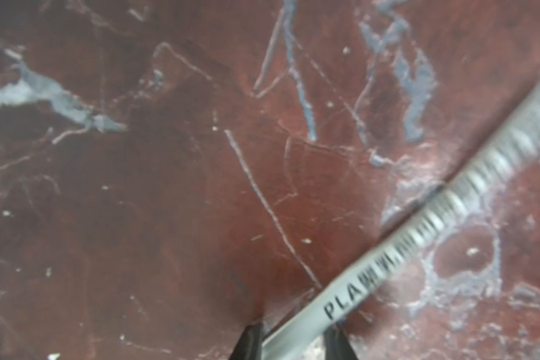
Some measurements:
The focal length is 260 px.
Lateral offset direction of the single wrapped straw at x=447, y=203 relative to the TCP: left or right? Reply in plain English. Answer: Compared with the jaws, the single wrapped straw at x=447, y=203 is off to the right.
What depth does the camera see the single wrapped straw at x=447, y=203 at? Give it in centimetres. Reply in plain English. Answer: The camera is separated from the single wrapped straw at x=447, y=203 by 8.3 cm.
How far is the single wrapped straw at x=447, y=203 from the tool's pointing line, up or down, in the wrist camera image? Give it in centimetres. Reply in plain English. Answer: In the tool frame, the up-or-down offset from the tool line to the single wrapped straw at x=447, y=203 is 4.7 cm up.
